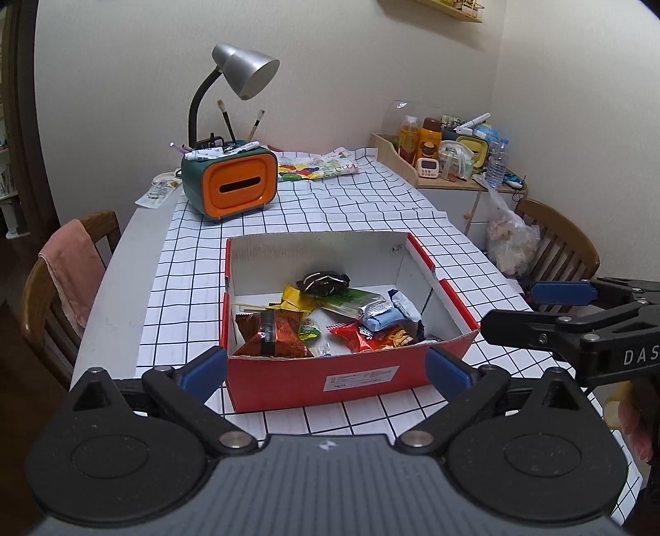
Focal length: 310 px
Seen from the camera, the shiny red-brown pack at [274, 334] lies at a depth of 12.2 in.
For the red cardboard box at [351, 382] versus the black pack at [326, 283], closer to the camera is the red cardboard box.
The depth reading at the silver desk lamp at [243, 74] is 23.9 in.
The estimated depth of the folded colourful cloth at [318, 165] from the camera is 36.6 in.
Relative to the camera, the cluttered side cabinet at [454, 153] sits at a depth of 36.5 in.
